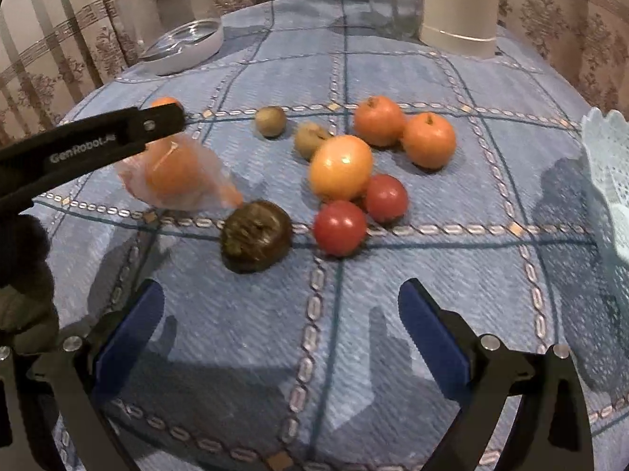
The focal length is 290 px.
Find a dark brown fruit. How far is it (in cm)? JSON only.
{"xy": [255, 237], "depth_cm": 15.5}
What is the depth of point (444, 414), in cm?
8.7
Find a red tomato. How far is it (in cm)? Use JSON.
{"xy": [340, 229], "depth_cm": 14.6}
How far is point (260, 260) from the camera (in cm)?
15.4
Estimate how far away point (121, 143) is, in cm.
10.0
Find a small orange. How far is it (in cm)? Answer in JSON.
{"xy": [428, 139], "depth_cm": 16.6}
